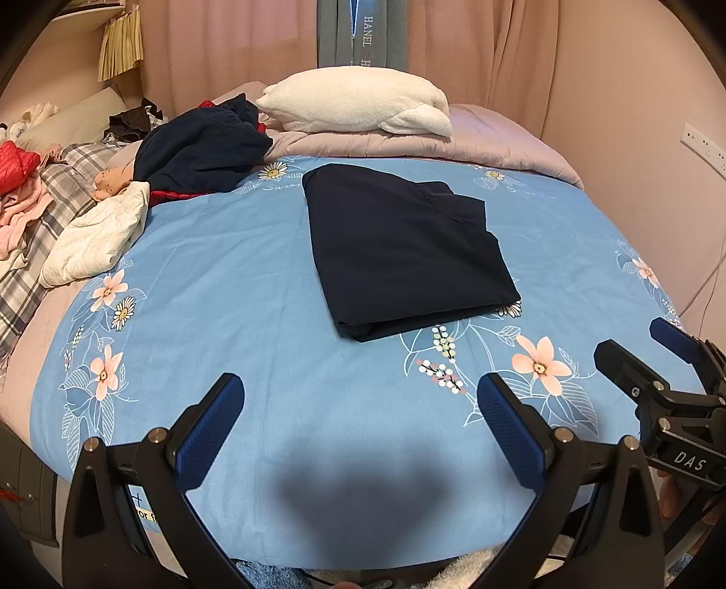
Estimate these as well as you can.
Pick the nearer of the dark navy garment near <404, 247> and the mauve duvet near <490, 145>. the dark navy garment
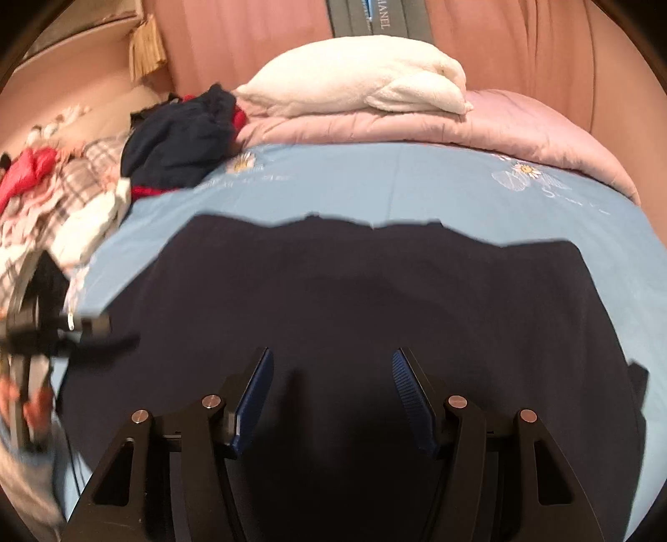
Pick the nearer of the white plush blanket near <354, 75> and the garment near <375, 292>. the garment
